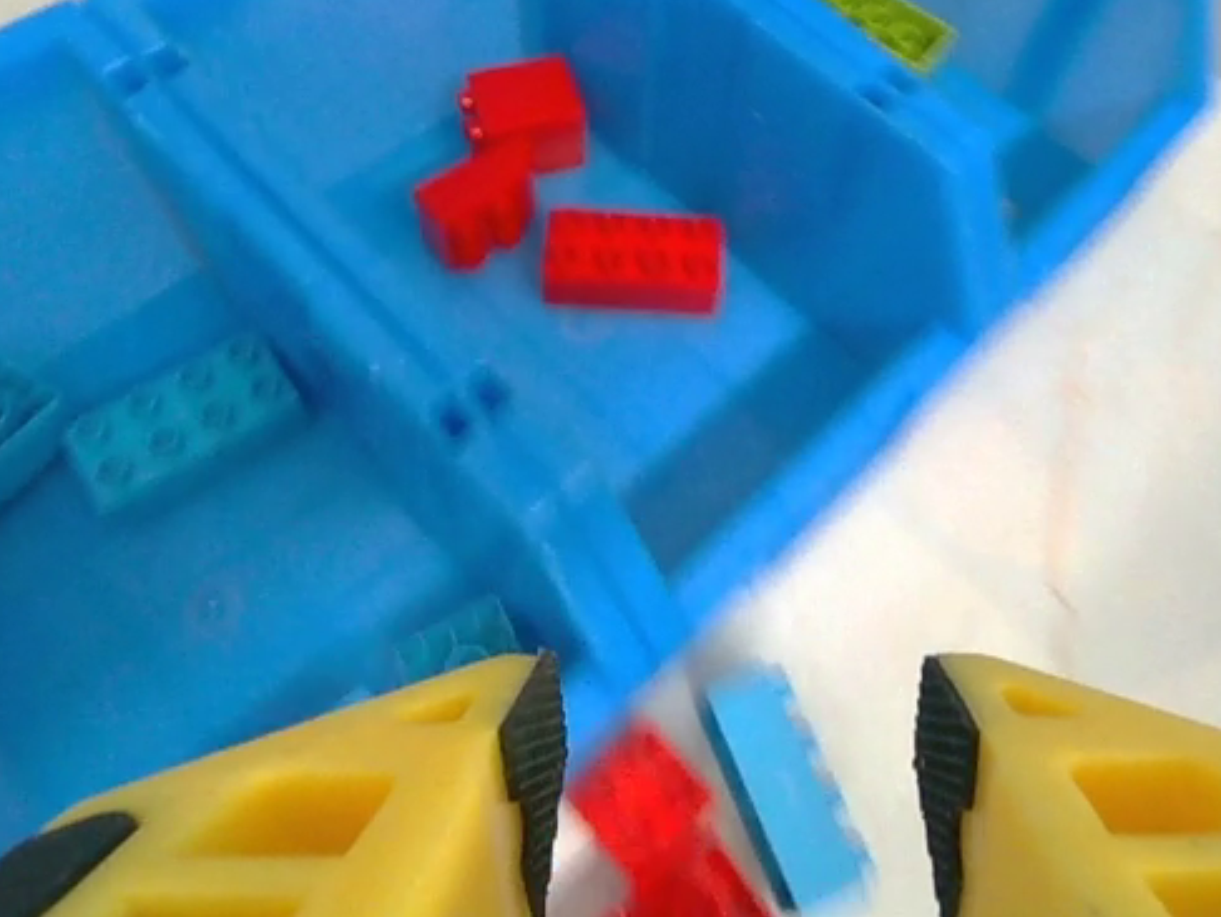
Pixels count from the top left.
1. How far away from the viewer does the light blue brick near <214, 408> sit?
1: 30.9 cm
2: 65.8 cm
3: 14.5 cm
1
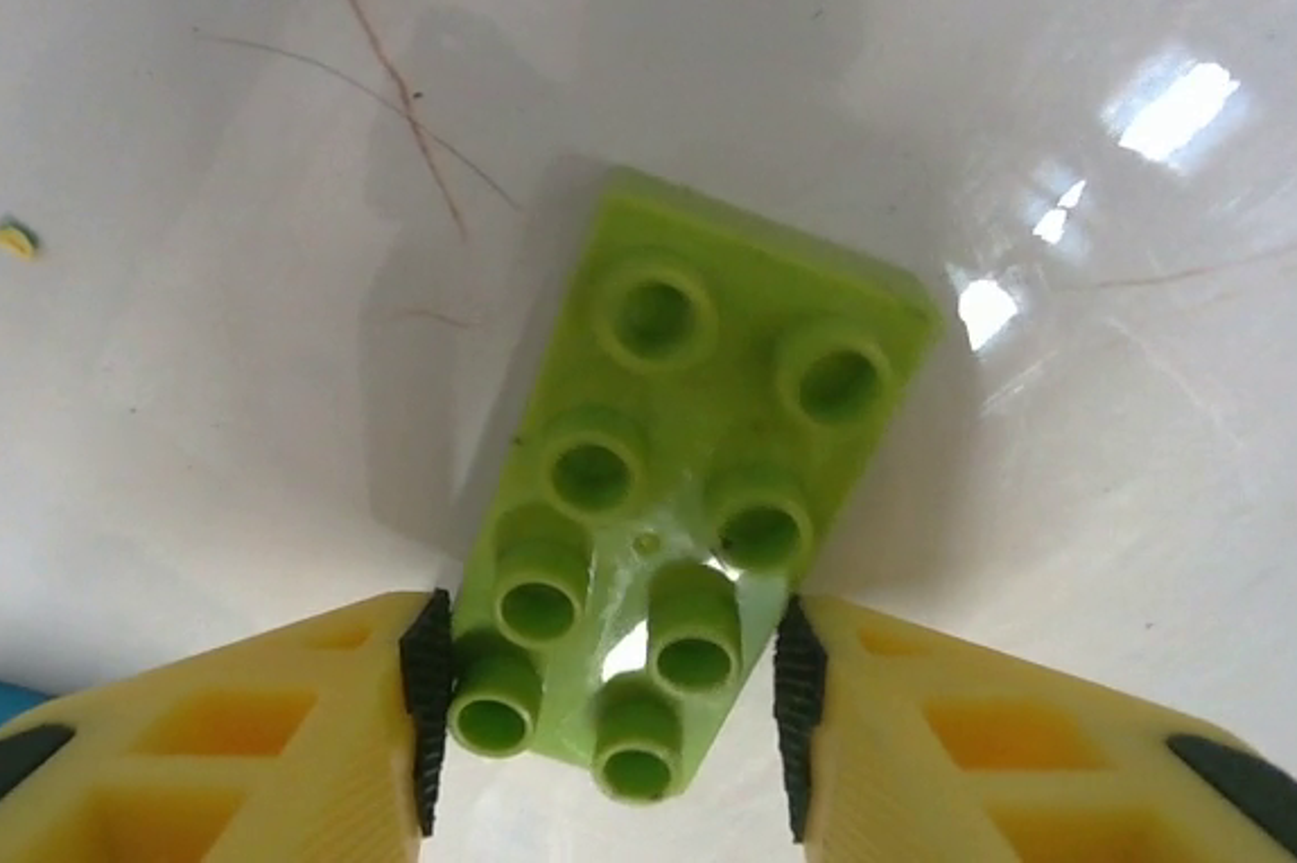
2. How far away from the viewer does the small green lego sit?
1: 7.9 cm
2: 43.4 cm
3: 24.6 cm
4: 13.9 cm
1
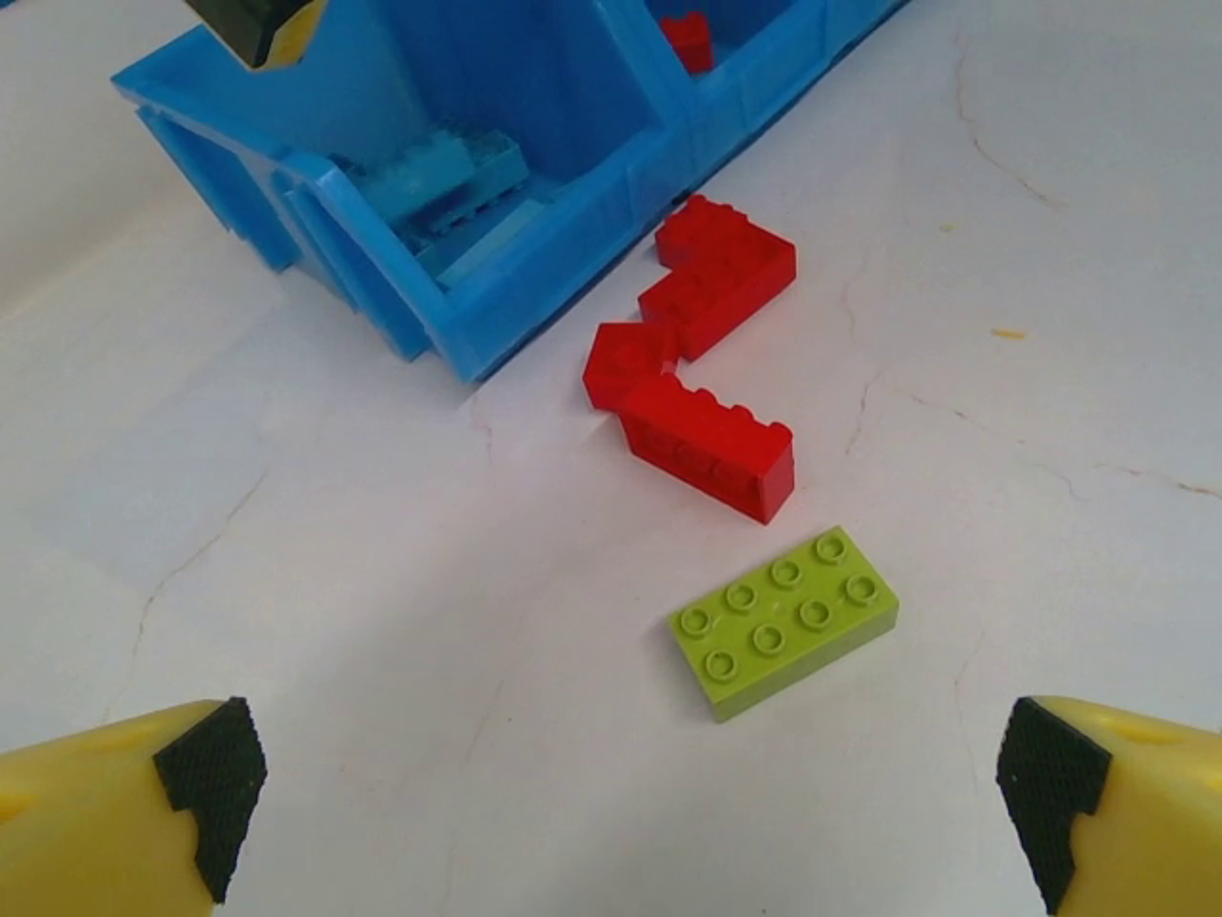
3. How far away from the viewer does the lime green plastic brick sit?
1: 22.7 cm
2: 13.8 cm
1
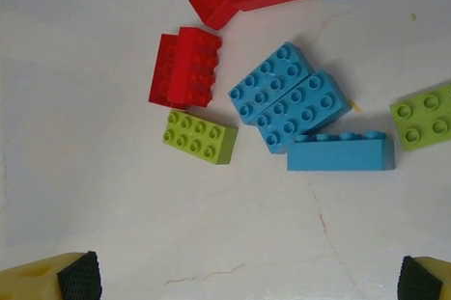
4. How far away from the viewer does the red lego near <193, 78> sit?
1: 51.5 cm
2: 31.3 cm
2
